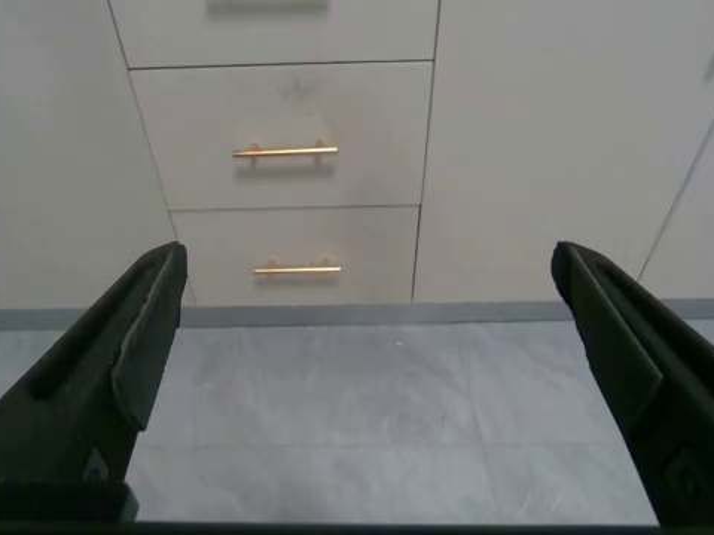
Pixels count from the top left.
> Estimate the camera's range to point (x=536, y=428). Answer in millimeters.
About 840 millimeters from the camera.
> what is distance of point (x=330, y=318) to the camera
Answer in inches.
About 40.3 inches from the camera.
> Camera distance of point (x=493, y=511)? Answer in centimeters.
Close to 73.9 centimeters.
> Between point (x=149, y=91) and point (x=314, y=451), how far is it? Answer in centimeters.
Straight line: 61.5 centimeters.
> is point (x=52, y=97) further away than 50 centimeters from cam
Yes
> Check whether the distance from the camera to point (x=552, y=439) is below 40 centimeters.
No
